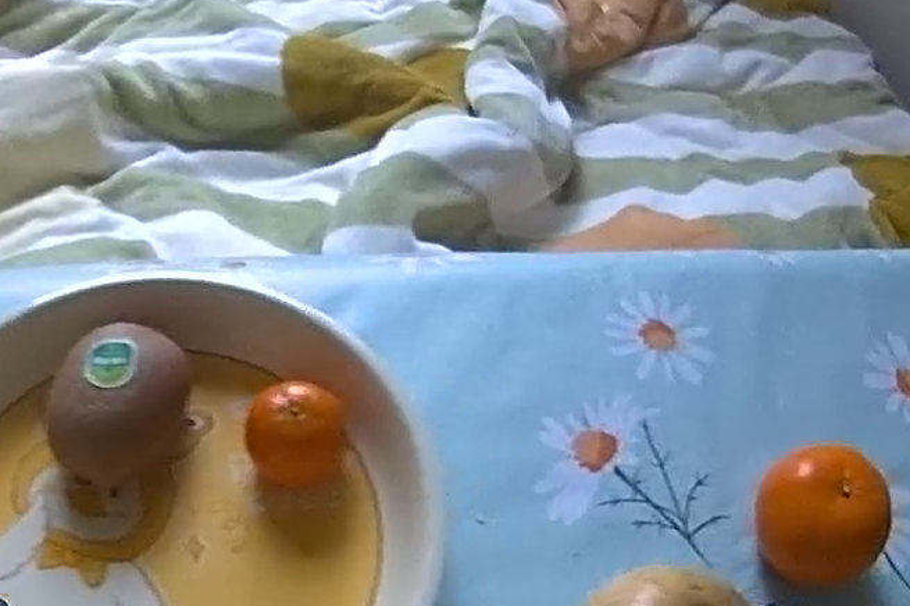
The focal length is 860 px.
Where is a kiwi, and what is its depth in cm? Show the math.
Position in the image: (114, 416)
Opposite edges: (48, 392), (184, 416)
Apparent span = sqrt((184 - 48)^2 + (416 - 392)^2) = 138 px
Actual span ≈ 5.0 cm
Distance from the camera = focal length * actual span / apparent span = 860 * 5.0 / 138 = 31.2 cm
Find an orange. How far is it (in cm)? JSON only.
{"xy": [824, 503], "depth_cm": 28.5}
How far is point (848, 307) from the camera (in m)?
0.41
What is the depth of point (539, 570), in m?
0.31
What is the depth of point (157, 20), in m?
0.78
